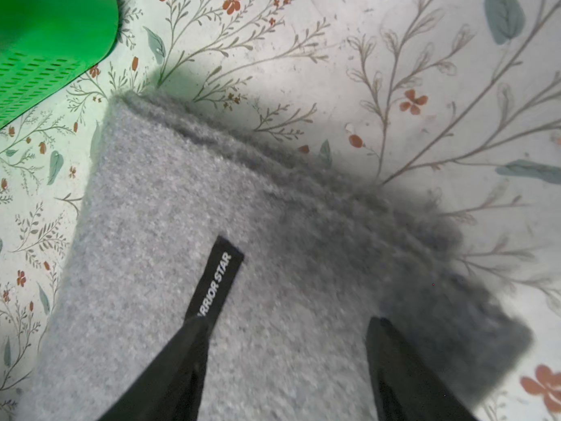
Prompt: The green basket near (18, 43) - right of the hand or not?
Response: no

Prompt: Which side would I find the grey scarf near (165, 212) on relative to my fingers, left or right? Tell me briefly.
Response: Left, judging by the image.

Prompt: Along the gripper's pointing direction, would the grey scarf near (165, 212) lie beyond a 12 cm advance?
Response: no

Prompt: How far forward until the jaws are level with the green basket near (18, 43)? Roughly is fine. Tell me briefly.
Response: Roughly 12 cm ahead of the tips.

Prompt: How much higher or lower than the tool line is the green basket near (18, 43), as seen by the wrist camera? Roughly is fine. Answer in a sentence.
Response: That's 8 cm up, gripper frame.

